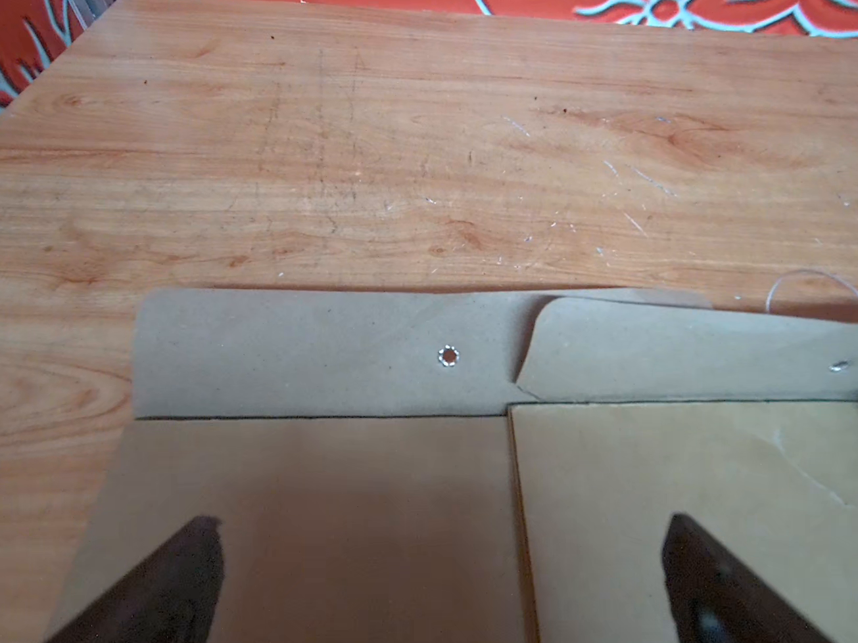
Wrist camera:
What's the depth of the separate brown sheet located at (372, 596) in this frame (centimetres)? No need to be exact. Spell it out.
fourteen centimetres
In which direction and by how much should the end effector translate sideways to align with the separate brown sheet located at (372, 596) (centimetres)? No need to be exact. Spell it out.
two centimetres left
